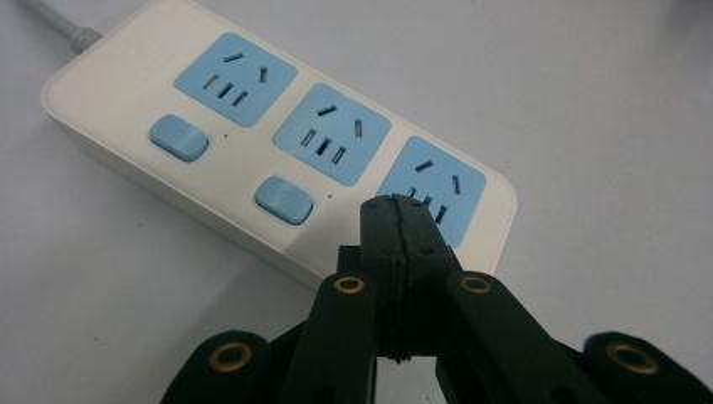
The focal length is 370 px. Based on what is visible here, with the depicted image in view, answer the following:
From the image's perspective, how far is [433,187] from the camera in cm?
13.5

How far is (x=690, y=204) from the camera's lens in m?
0.191

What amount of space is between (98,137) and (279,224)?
6.7 cm

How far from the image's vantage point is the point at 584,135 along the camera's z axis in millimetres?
197

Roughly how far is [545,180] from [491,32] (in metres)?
0.097

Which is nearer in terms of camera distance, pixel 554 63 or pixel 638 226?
pixel 638 226

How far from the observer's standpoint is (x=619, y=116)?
207 millimetres

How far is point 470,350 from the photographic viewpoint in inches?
2.39

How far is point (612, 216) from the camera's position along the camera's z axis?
0.180 meters

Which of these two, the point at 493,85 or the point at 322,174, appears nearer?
the point at 322,174

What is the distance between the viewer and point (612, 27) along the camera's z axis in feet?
0.775

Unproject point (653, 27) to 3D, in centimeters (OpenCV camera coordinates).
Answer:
(19.9, -11.7, 24.3)

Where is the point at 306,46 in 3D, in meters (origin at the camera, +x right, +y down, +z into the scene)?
(-0.026, -0.080, 0.187)

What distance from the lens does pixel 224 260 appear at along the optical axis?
0.140 m

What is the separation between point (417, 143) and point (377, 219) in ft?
0.191

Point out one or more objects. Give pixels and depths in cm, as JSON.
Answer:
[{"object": "strip", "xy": [253, 159], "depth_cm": 12.7}]

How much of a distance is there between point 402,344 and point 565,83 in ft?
0.646

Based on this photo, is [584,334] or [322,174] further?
[584,334]
